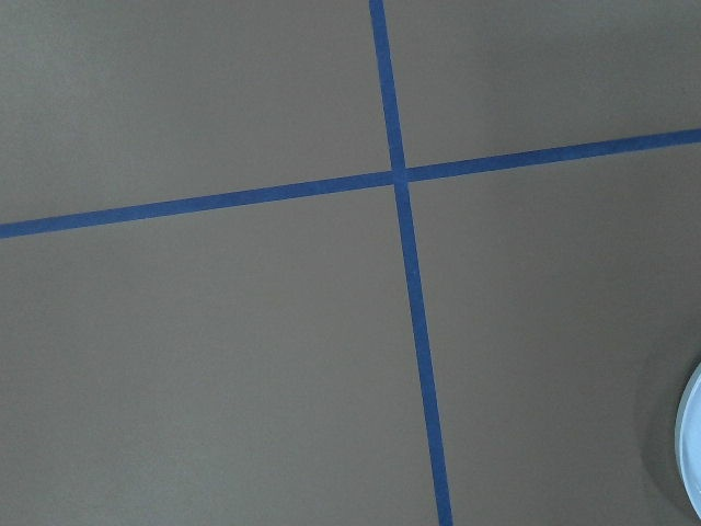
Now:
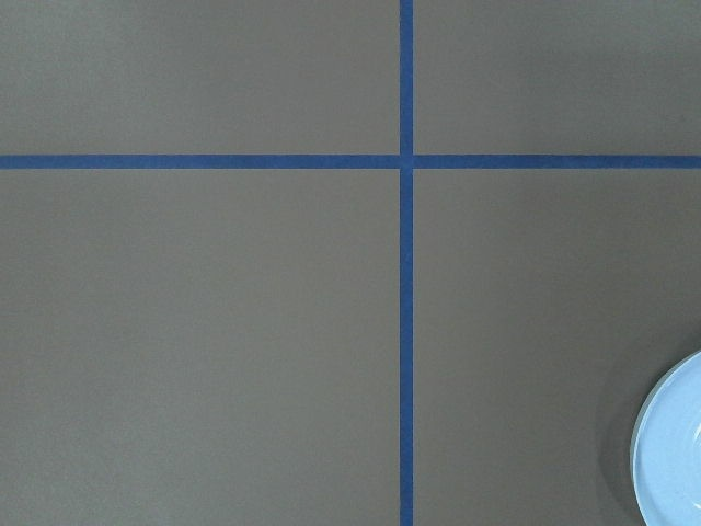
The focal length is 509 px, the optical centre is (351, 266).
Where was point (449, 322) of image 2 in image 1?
[467, 336]
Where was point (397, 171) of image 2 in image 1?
[391, 187]
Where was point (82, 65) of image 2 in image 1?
[56, 124]
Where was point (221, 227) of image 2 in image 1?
[219, 269]
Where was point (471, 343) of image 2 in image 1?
[493, 355]
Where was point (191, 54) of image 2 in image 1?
[164, 97]
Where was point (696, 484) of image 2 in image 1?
out of view
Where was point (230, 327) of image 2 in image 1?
[241, 371]
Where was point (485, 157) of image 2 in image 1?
[481, 160]
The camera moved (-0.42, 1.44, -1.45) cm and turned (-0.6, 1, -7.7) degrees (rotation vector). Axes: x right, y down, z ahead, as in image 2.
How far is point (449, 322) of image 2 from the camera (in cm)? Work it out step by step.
Match in image 1: (467, 336)
Lens distortion: small
Corrected for the turn = (467, 336) rotated by (0.6, -1, 7.7) degrees = (448, 345)
Parallax in y = 345 - 322 = 23 px
Pixels from centre = 345 - 266 = 79 px
Depth = (focal length × move down - pixels from centre × move ahead) / parallax = (509 × 1.44 - 79 × (-1.45)) / 23 = (732.96 - (-114.55)) / 23 = 847.51 / 23 = 36.8 cm
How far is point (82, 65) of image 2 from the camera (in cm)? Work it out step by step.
Match in image 1: (56, 124)
Lens distortion: small
Corrected for the turn = (56, 124) rotated by (0.6, -1, 7.7) degrees = (65, 77)
Parallax in x = 65 - 82 = -17 px
Pixels from centre = 65 - 351 = -286 px
Depth = (focal length × move right - pixels from centre × move ahead) / parallax = (509 × (-0.42) - (-286) × (-1.45)) / (-17) = (-213.78 - 414.7) / (-17) = -628.48 / (-17) = 37.0 cm
